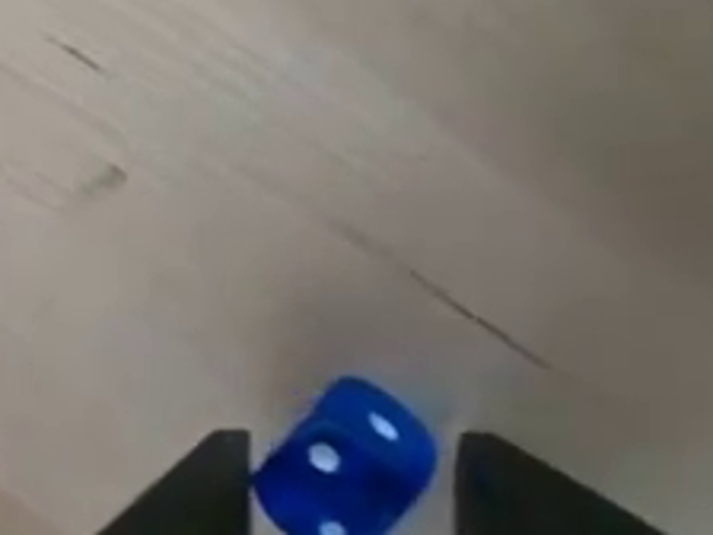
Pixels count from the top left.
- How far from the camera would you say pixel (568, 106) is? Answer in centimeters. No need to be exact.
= 10
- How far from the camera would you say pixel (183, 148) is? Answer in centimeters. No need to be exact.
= 11
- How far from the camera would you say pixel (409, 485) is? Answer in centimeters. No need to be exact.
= 10
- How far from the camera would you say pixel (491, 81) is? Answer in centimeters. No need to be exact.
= 10
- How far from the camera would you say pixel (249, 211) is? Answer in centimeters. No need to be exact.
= 11
